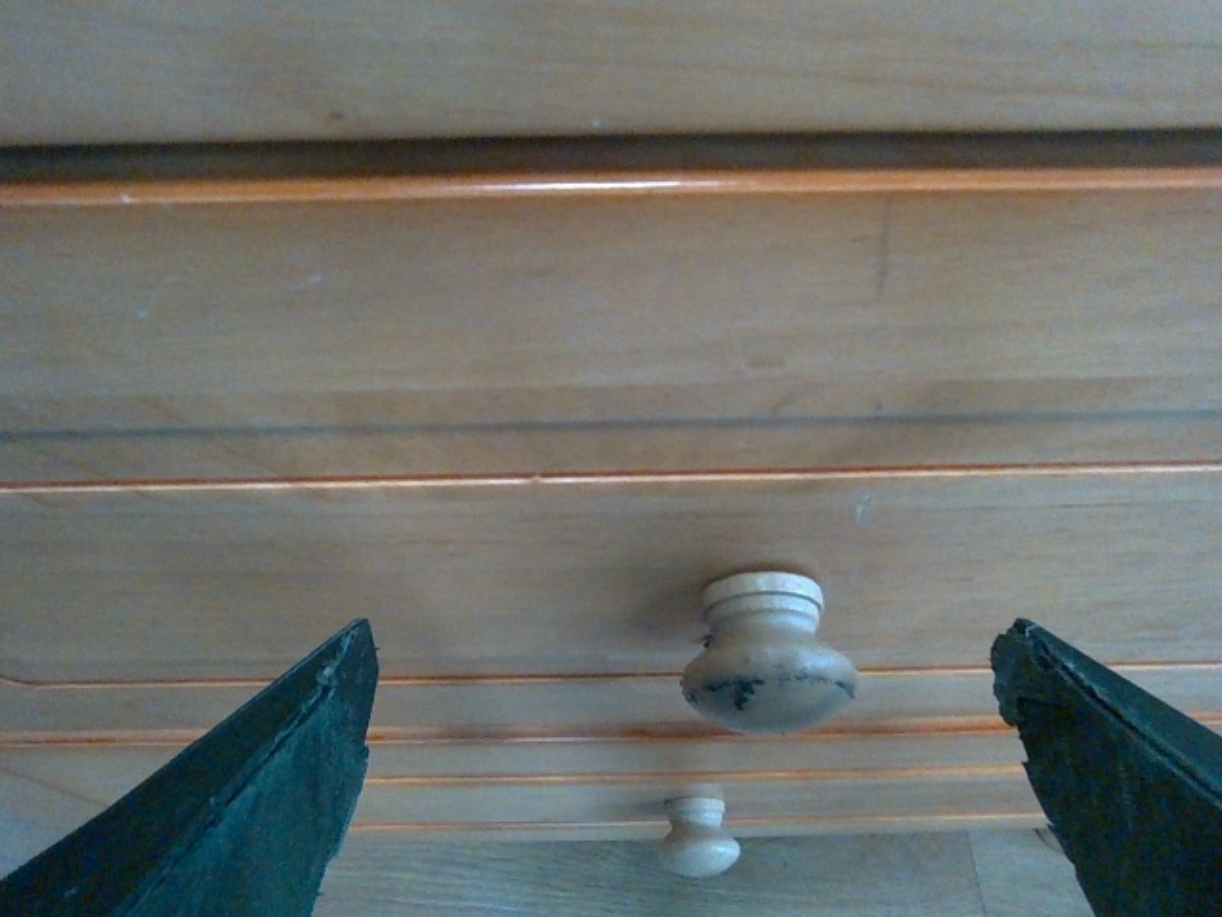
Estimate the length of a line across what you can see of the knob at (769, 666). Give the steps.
Actual size ≈ 2.3 cm
Opposite edges: (769, 572), (769, 732)
Size in pixels = 732 - 572 = 160 px
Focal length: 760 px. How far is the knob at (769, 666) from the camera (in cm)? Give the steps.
Depth = focal length × actual size / size in pixels = 760 × 2.3 / 160 = 10.9 cm
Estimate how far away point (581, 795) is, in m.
0.228
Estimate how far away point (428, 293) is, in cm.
6.8
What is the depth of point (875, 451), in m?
0.089
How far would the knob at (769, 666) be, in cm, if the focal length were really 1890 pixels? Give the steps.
Depth = focal length × actual size / size in pixels = 1890 × 2.3 / 160 = 27.2 cm
